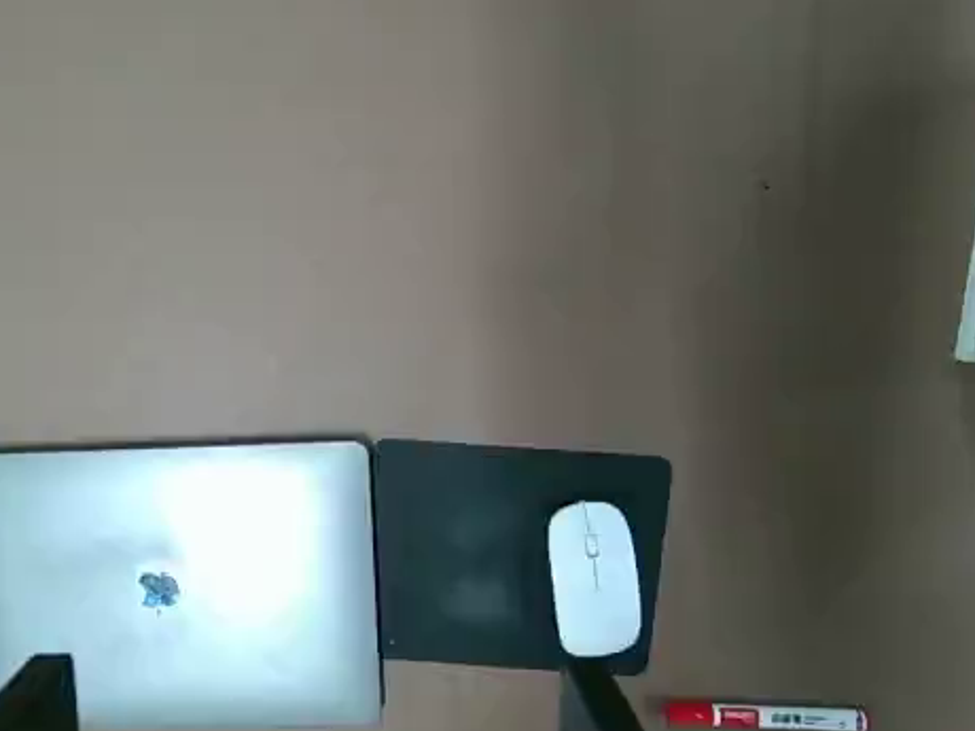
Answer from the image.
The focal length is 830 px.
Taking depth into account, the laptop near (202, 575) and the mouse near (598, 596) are 277 mm apart.
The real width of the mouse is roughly 56 mm.
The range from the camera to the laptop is 585 mm.
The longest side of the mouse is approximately 109 mm.
